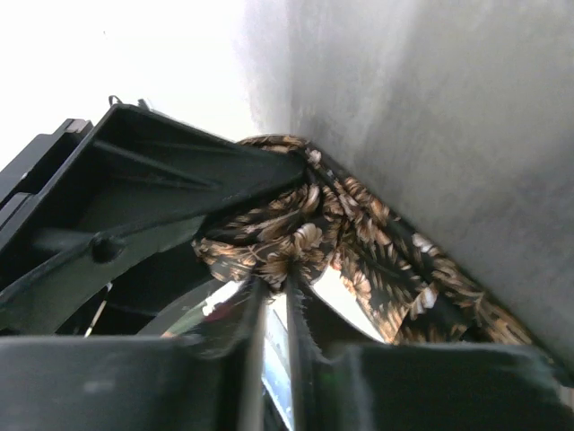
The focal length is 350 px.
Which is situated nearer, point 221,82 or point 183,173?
point 183,173

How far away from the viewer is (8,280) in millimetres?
95

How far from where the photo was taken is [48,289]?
0.098m

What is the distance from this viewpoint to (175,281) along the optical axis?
14.8 cm

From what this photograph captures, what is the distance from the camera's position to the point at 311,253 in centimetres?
12.8

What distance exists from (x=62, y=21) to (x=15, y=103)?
0.637 ft

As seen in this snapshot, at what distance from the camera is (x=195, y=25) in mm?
200

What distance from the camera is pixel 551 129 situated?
0.059 m

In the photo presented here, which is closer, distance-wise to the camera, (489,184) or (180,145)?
(489,184)

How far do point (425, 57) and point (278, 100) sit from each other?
81 millimetres

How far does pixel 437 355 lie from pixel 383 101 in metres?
0.075

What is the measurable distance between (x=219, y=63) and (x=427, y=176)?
14.5cm

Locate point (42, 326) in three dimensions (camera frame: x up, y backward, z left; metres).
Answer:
(-0.031, -0.100, 0.071)

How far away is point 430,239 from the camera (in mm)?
100

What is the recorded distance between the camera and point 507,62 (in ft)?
0.199

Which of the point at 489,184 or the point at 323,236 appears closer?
the point at 489,184

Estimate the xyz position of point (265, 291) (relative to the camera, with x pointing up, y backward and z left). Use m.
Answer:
(-0.022, -0.107, 0.006)
